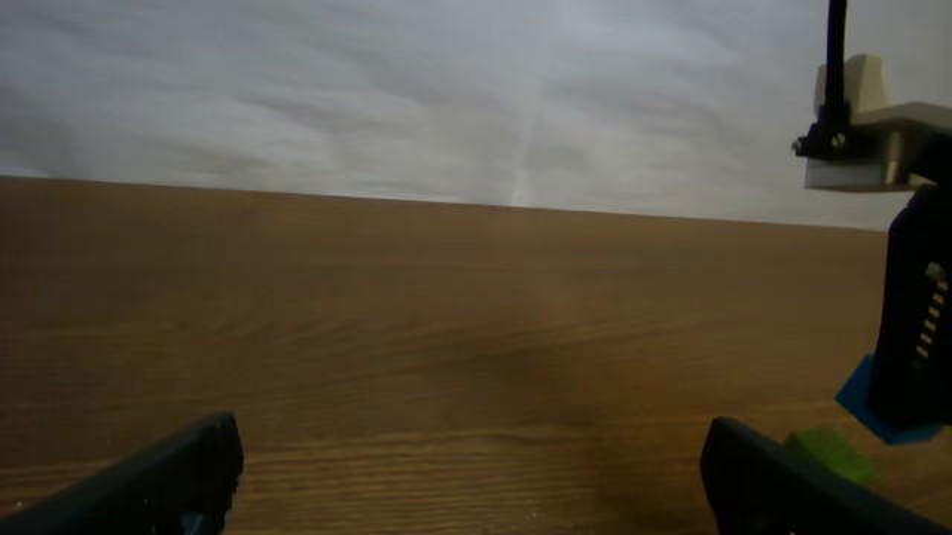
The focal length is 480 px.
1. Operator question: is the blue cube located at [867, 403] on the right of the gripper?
Yes
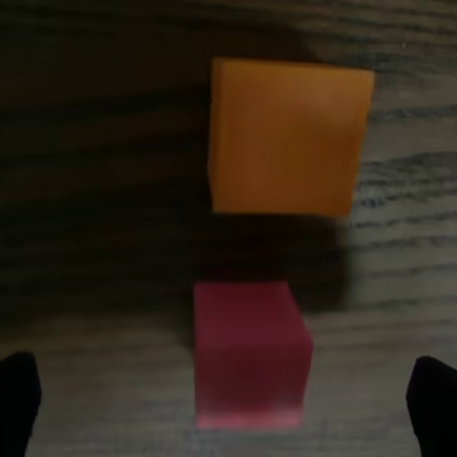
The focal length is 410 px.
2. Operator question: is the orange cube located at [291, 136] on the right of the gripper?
Yes
